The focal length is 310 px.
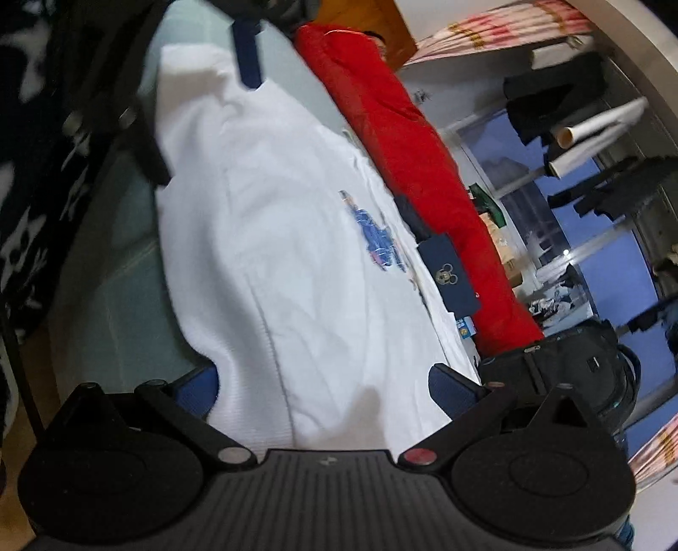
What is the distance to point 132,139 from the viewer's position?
0.101m

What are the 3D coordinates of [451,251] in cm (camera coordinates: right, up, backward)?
(27.9, 8.9, -67.4)

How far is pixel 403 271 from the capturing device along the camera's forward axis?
0.384 metres

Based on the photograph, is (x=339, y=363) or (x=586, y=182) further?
(x=586, y=182)

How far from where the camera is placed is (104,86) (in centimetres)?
7.4

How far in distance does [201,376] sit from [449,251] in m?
0.663

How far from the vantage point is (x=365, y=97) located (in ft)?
2.688

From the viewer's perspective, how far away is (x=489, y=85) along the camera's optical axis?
79.84 inches

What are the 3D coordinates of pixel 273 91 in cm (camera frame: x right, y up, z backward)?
(-6.1, 22.5, -30.1)

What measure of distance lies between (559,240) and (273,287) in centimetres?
284.4

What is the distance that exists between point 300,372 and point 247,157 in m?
0.143

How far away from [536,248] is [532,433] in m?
2.805

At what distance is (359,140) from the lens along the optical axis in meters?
0.799

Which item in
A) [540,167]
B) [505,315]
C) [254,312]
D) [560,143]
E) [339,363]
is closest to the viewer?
[254,312]

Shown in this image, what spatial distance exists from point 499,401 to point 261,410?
0.314 feet

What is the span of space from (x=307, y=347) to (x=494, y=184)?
2.812 metres

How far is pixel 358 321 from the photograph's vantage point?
0.210 m

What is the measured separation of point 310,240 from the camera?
20.7cm

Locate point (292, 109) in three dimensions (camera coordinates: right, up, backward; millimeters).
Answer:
(-41, 214, -327)

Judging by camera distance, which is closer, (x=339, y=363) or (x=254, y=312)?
(x=254, y=312)

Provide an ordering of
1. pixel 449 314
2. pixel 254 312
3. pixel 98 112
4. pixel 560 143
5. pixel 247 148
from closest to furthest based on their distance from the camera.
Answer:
pixel 98 112 < pixel 254 312 < pixel 247 148 < pixel 449 314 < pixel 560 143

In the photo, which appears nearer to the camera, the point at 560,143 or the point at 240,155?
the point at 240,155

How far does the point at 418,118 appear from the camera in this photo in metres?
1.005
